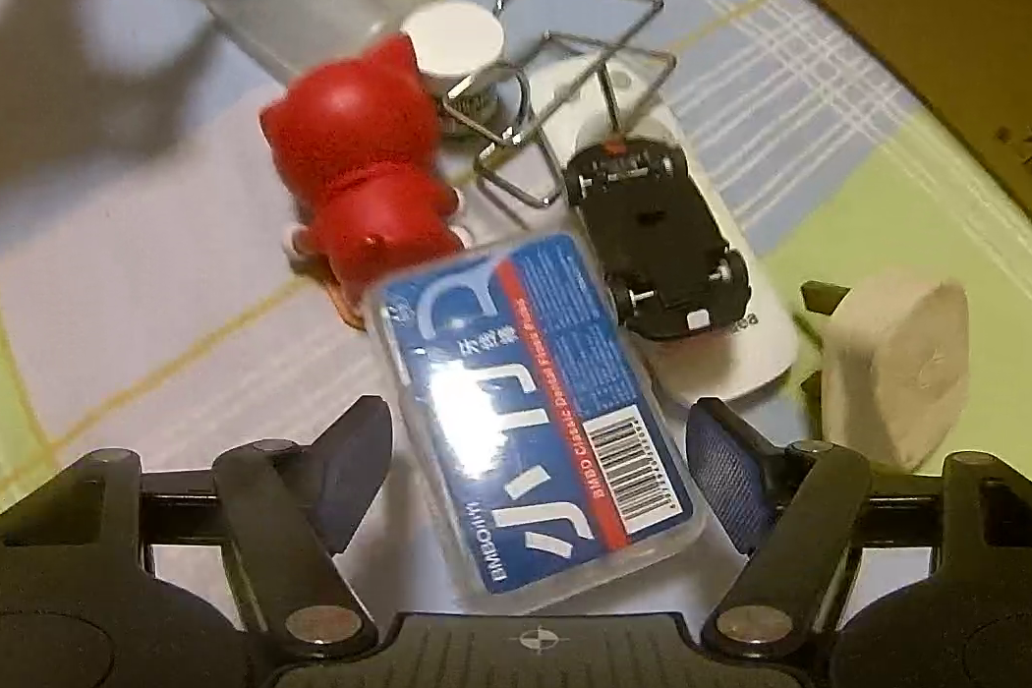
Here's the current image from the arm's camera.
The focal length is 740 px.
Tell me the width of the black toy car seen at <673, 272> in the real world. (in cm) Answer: 3.1 cm
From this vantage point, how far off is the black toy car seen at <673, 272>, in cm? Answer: Somewhere near 16.7 cm.
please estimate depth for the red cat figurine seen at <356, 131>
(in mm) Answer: Approximately 181 mm.
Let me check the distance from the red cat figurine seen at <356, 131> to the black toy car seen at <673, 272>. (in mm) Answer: Close to 86 mm.
